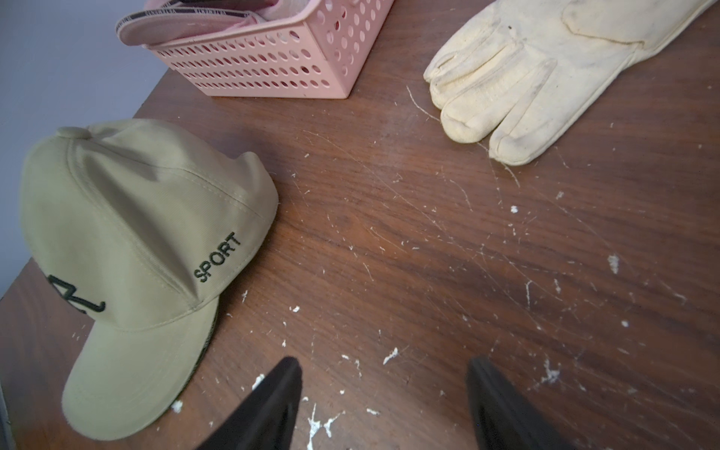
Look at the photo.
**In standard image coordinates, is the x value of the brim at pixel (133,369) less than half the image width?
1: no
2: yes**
2

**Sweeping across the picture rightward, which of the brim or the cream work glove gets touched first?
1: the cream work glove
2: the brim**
2

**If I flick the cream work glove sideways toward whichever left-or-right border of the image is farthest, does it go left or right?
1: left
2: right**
1

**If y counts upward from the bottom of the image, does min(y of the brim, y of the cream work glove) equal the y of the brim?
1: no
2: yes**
2

